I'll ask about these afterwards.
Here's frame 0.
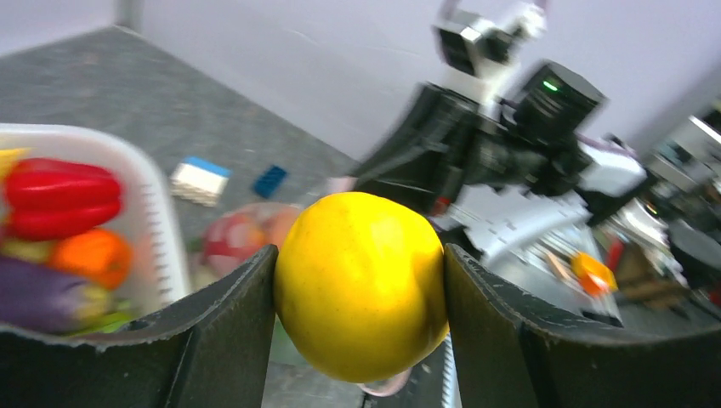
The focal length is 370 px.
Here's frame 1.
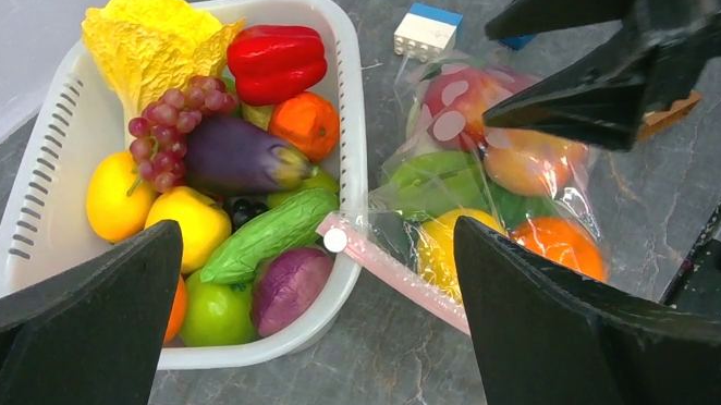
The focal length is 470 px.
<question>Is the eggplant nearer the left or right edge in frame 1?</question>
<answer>Left.</answer>
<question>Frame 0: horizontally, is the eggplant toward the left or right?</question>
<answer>Left.</answer>
